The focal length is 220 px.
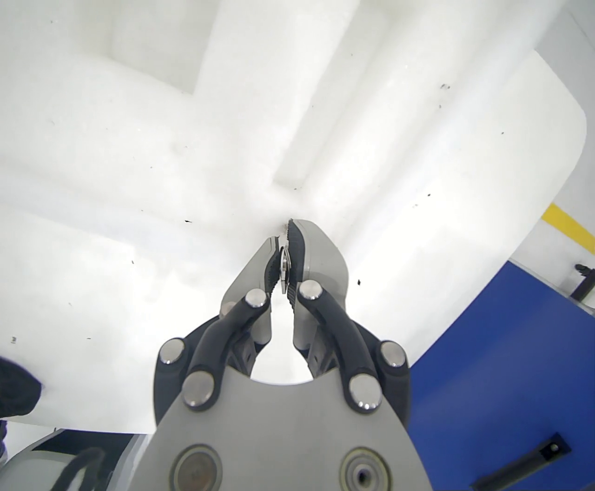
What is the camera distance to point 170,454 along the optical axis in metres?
0.046

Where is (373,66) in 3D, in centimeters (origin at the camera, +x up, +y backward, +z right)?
(9.5, -11.9, 4.5)

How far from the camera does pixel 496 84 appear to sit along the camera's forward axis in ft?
0.536

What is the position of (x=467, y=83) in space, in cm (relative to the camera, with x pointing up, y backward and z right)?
(12.0, -16.0, 13.7)

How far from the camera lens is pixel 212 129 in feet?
0.404

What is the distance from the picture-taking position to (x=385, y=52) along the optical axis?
0.117m

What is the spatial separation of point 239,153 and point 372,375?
12.7cm

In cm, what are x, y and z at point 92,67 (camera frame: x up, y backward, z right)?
(8.2, -9.8, -9.7)

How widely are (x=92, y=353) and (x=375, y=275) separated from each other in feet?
1.035

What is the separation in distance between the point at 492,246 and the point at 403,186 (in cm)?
16.8

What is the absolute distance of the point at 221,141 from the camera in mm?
127

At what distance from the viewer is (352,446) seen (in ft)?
0.158

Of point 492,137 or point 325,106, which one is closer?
point 325,106

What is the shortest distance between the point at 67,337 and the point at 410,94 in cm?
37.2

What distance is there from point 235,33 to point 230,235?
13.2cm

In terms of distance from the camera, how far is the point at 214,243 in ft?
0.616

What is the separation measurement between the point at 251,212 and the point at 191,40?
106mm

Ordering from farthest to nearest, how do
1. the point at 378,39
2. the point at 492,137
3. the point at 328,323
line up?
the point at 492,137 > the point at 378,39 > the point at 328,323

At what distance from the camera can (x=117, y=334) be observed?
0.215 metres

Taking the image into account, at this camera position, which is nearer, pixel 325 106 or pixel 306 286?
pixel 306 286

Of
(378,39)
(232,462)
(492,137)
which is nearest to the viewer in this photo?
(232,462)

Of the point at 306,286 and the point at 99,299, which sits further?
the point at 99,299

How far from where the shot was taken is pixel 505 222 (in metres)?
0.241
